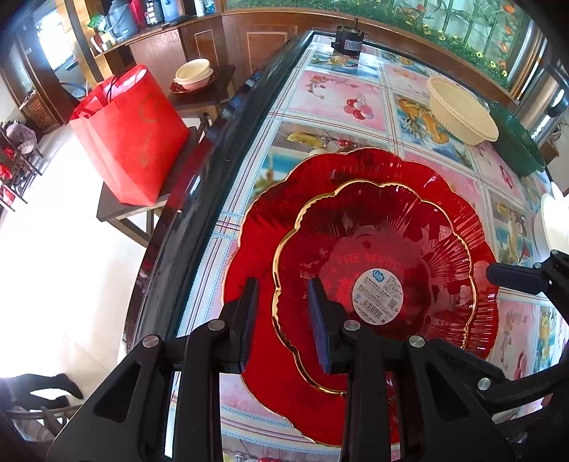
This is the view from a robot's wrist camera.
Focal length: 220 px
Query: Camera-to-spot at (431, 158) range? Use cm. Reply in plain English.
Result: The depth of the spot at (431, 158) is 20.3 centimeters.
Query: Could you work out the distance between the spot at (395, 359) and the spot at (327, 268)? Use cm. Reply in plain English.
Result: In the real scene, the spot at (395, 359) and the spot at (327, 268) are separated by 9.0 centimeters, point to point.
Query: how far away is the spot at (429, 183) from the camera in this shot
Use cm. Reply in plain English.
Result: Relative to the camera, the spot at (429, 183) sits at a depth of 13.6 centimeters.
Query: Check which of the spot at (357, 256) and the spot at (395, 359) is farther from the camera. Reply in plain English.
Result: Seen from the camera, of the spot at (357, 256) and the spot at (395, 359) the further one is the spot at (357, 256).
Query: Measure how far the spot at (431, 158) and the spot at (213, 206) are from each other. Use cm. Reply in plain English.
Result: The spot at (431, 158) and the spot at (213, 206) sit about 24.3 centimeters from each other.
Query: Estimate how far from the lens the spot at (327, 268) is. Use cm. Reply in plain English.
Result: In camera coordinates, the spot at (327, 268) has a depth of 14.8 centimeters.
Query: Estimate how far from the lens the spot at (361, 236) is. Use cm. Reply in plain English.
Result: The distance between the camera and the spot at (361, 236) comes out to 15.6 centimeters.
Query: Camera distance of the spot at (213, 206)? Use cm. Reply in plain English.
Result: The spot at (213, 206) sits 17.4 centimeters from the camera.
